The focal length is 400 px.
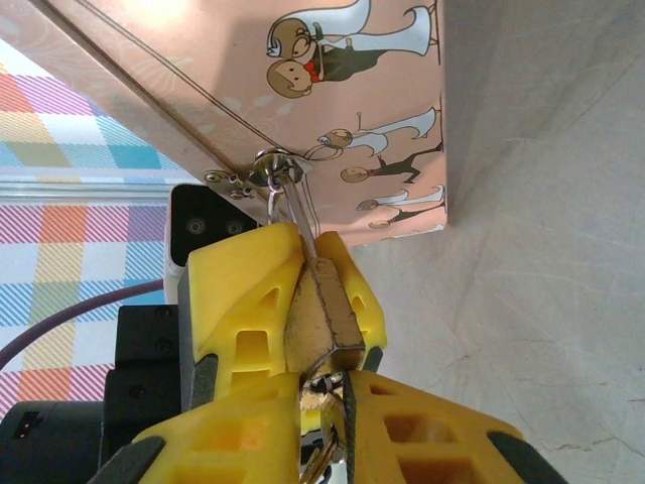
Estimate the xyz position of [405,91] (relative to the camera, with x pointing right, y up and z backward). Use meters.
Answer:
(0.023, 0.040, -0.105)

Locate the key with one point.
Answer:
[320, 462]

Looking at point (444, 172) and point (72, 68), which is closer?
point (72, 68)

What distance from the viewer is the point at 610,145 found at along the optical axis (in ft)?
0.438

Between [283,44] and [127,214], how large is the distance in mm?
923

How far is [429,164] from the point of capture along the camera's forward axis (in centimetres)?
14.4

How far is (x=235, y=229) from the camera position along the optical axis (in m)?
0.192

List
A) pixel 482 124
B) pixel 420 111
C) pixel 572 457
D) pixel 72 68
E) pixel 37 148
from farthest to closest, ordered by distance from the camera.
pixel 37 148 > pixel 482 124 > pixel 572 457 > pixel 420 111 > pixel 72 68

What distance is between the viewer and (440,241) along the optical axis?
0.239m

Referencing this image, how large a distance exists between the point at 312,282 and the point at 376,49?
56 mm

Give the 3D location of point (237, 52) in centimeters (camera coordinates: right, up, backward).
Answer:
(-1.8, 4.3, -8.9)

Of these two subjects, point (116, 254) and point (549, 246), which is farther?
point (116, 254)

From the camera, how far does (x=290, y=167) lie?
0.432 feet

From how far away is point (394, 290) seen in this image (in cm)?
30.3

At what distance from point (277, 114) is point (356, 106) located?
0.072 ft

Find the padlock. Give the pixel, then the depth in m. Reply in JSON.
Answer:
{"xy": [320, 313], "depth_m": 0.088}

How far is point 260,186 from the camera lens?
144 millimetres

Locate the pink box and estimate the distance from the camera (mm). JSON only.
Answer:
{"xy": [373, 91], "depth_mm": 104}

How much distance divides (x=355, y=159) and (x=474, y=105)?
0.348 feet

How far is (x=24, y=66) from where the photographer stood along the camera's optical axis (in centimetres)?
56.4
